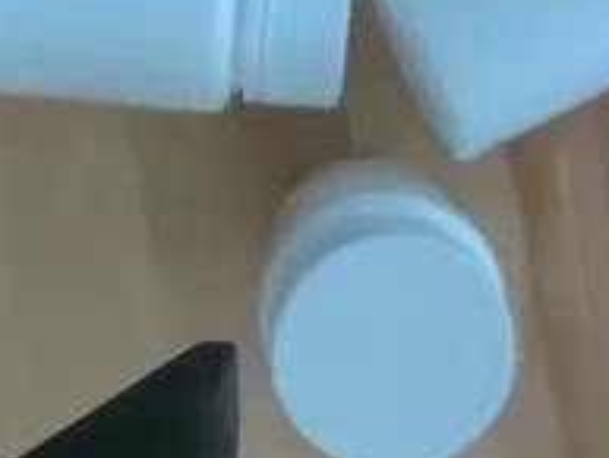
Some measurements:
- Compute the norm of the vector from pixel (70, 333) to pixel (212, 292). Give it in centimetres. Roughly is fine. Just the number.
= 3
- Give me the depth of pixel (70, 333). Give it in centimetres. Roughly is fine. Just the number.
= 22
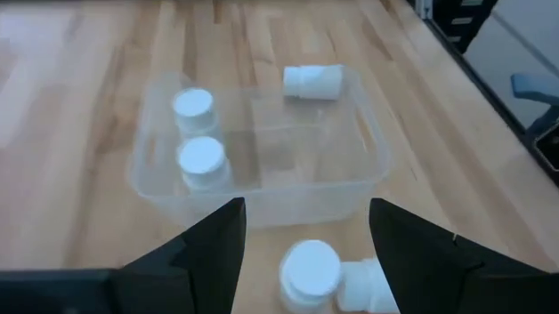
- Compute the norm of the vector from pixel (441, 204) to pixel (417, 52). Give it in centimetres. Roughly is fine. Just the number.
= 27
- Give me the depth of pixel (417, 52). Give it in centimetres. Roughly is fine. Just the number.
= 46
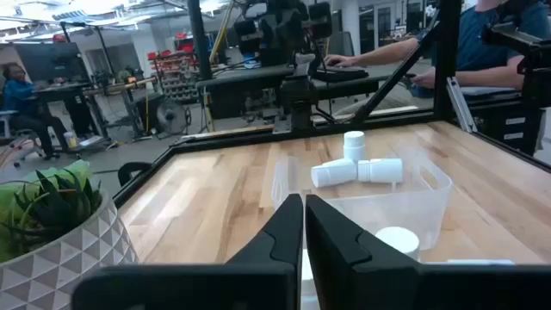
- Compute the norm of the vector from pixel (234, 148) to pixel (443, 225). Give it in centimetres. Roughly is fine. Just the number.
= 50
- Give me the depth of pixel (360, 151). Give it in centimetres. Roughly is fine. Just the number.
= 47
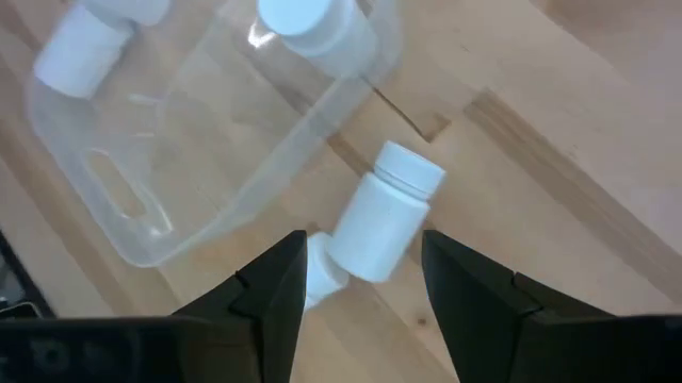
- Compute the norm of the vector from pixel (185, 176) to pixel (654, 178). Give it in centimetres. Roughly is fine. Just the number.
= 29
- Give me the depth of pixel (344, 40). Give it in centimetres. Roughly is fine. Just the number.
= 17
